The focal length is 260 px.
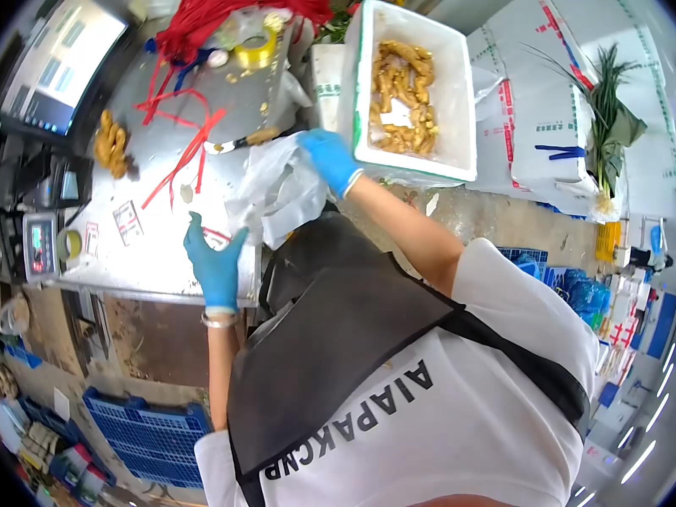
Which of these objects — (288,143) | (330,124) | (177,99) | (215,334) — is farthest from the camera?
(330,124)

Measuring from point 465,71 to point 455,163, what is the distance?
1.029 ft

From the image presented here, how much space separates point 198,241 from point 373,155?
15.66 inches

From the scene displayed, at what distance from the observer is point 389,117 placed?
0.757 metres

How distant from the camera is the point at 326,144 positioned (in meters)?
0.375

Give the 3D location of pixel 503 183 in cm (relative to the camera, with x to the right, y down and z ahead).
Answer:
(85.2, -36.3, 110.8)

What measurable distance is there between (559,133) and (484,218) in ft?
3.699

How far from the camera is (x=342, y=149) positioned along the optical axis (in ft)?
1.252

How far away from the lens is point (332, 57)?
0.680 m

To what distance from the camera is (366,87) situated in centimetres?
51.3

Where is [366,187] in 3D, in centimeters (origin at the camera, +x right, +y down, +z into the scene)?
(4.2, -9.7, 37.6)

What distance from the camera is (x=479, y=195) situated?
167.3cm

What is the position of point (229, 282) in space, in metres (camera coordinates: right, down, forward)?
(-0.158, 0.043, 0.354)

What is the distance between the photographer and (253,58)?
0.511m

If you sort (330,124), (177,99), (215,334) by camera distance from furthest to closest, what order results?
(330,124), (177,99), (215,334)

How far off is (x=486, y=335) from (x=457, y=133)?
2.284 ft

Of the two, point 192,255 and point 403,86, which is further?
point 403,86

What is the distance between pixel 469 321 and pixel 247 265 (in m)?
0.528

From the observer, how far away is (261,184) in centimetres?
41.1

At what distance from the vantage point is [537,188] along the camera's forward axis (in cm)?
92.0

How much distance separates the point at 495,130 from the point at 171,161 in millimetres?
1471

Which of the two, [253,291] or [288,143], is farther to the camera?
[253,291]

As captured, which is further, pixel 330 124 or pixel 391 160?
pixel 330 124
